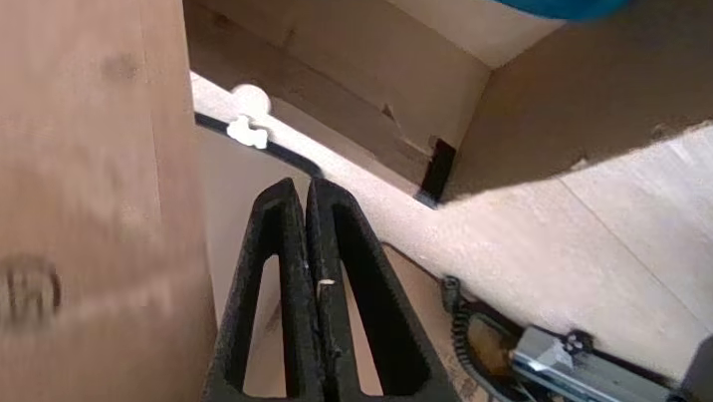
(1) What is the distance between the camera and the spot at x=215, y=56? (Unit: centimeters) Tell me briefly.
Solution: Roughly 43.7 cm from the viewpoint.
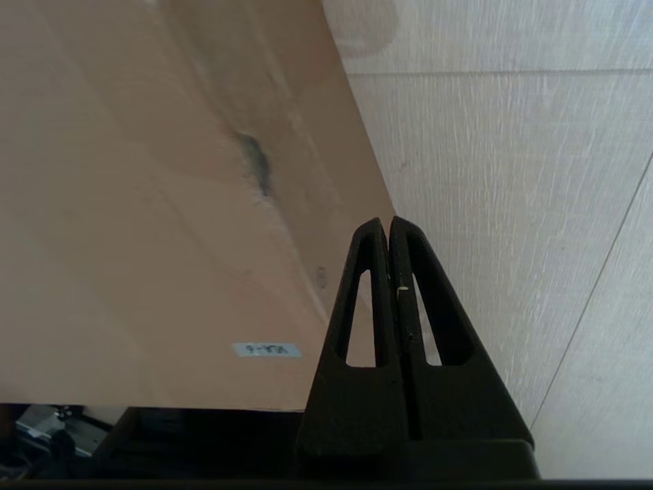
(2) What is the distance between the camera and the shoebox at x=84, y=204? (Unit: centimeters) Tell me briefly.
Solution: Roughly 20.5 cm from the viewpoint.
